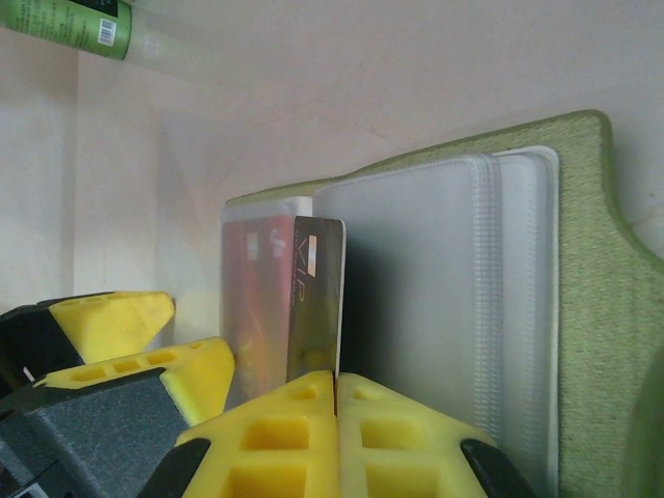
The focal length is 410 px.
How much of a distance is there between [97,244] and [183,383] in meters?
0.378

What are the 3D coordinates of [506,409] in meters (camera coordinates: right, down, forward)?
(0.034, 0.031, 0.078)

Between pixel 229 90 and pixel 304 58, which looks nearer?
pixel 304 58

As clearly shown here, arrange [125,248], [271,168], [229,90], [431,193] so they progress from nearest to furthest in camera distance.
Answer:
[431,193] → [271,168] → [229,90] → [125,248]

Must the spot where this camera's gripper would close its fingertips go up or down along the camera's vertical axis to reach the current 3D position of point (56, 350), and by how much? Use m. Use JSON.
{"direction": "down", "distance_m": 0.021}

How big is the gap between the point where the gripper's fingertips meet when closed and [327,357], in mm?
9

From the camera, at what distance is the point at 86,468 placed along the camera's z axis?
0.387ft

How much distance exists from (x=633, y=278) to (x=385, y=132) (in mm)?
73

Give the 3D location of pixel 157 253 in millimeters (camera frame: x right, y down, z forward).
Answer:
(-119, 3, 279)

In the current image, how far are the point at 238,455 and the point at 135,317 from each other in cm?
20.3

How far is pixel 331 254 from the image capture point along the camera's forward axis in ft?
0.324

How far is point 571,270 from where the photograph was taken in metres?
0.074

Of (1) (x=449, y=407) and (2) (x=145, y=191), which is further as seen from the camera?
(2) (x=145, y=191)

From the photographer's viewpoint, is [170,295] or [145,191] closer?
[170,295]

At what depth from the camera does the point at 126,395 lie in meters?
0.124

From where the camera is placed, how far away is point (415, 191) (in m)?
0.096

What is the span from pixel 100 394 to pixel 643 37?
0.155m

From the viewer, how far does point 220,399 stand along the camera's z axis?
153mm

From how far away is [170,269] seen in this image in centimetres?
25.5

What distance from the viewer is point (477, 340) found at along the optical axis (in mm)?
82

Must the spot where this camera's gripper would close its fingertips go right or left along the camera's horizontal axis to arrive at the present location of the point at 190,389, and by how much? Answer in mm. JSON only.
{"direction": "left", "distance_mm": 49}

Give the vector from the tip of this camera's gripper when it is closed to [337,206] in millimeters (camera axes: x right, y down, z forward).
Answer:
(1, -46, 26)

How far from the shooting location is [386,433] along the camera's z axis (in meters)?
0.073

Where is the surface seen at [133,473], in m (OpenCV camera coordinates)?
(-0.061, 0.070, 0.126)

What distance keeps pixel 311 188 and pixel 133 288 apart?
0.246 m

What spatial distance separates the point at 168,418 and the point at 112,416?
0.017m

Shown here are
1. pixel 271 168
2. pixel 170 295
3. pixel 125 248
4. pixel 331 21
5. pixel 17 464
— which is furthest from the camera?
pixel 125 248
